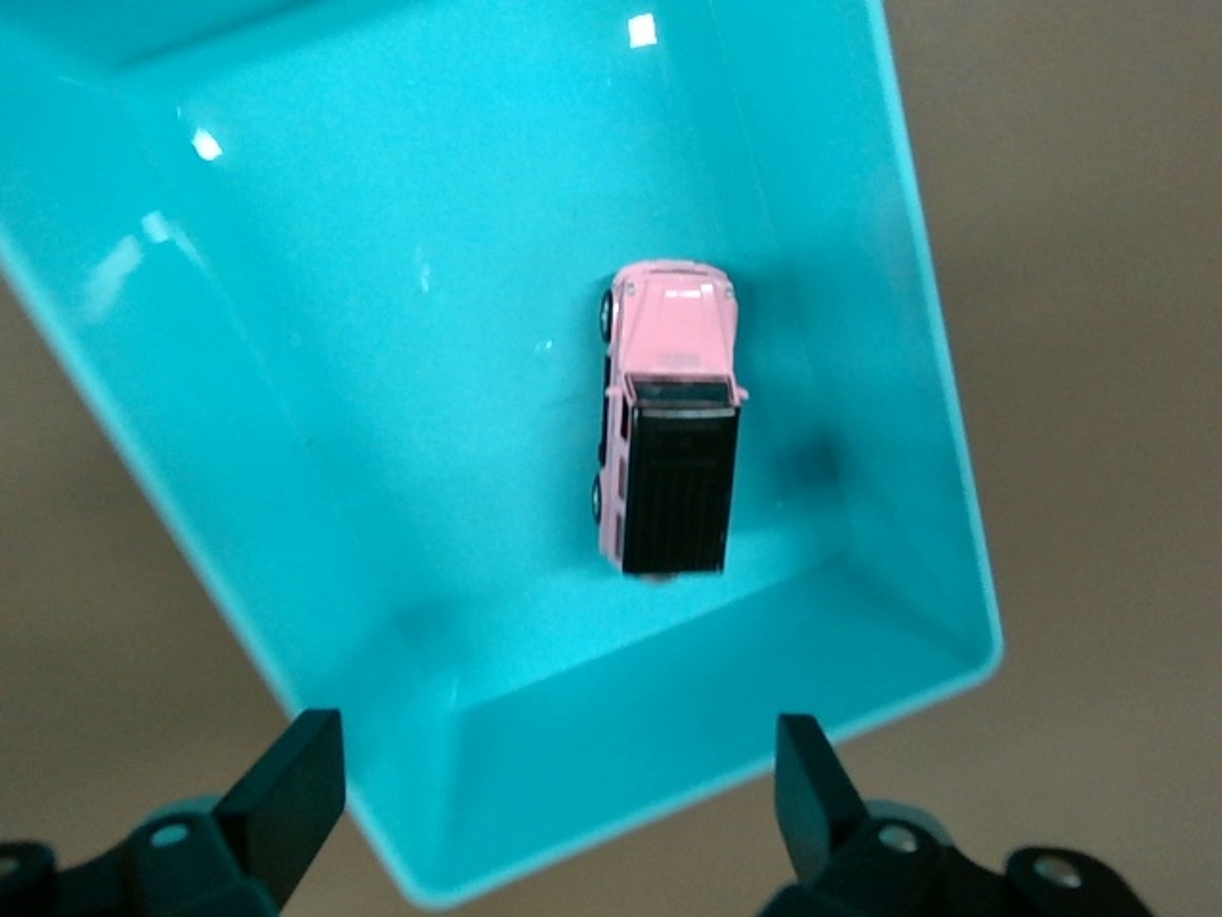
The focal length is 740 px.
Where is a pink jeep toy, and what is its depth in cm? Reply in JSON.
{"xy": [667, 417], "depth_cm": 27.1}
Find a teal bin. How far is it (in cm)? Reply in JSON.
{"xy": [382, 383], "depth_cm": 30.4}
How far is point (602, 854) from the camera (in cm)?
39.8
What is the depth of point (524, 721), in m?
0.34
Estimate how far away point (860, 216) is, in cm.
25.0
